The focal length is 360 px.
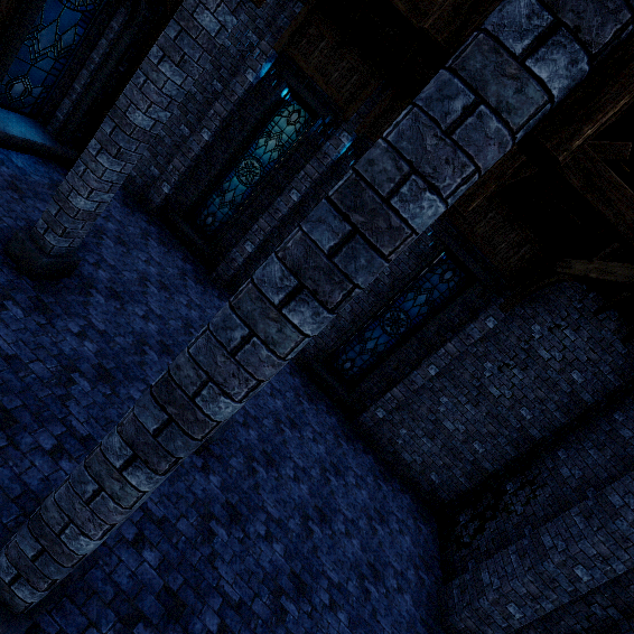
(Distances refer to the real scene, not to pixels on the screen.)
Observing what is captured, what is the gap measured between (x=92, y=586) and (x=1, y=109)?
9286 mm

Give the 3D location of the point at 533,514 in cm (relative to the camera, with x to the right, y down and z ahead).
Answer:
(487, 442, 797)

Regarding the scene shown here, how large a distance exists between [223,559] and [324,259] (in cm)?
511

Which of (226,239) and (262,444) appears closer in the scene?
(262,444)

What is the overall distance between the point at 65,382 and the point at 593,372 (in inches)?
435

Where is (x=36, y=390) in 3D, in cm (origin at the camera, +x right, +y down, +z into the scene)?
(-373, 97, 498)

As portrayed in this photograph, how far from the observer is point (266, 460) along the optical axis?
712 centimetres

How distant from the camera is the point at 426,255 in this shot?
9.35 metres

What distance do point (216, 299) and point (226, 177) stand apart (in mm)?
3629

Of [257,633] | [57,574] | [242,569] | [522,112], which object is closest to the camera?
[522,112]

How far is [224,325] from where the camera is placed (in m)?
2.11

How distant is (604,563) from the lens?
20.7 ft

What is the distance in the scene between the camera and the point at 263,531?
19.5ft

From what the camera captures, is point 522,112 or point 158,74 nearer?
point 522,112

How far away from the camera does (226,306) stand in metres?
2.13

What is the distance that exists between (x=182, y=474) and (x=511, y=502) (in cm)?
782

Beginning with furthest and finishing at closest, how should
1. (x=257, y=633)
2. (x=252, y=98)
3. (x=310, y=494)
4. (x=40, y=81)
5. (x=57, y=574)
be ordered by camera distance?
1. (x=252, y=98)
2. (x=40, y=81)
3. (x=310, y=494)
4. (x=257, y=633)
5. (x=57, y=574)

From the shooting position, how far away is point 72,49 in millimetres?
7847

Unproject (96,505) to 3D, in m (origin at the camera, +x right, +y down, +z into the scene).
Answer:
(-1.53, 1.31, 2.60)

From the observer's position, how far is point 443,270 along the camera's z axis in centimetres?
954

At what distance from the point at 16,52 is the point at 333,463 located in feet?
34.0

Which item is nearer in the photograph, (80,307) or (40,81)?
(80,307)

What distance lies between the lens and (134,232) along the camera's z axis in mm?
9577
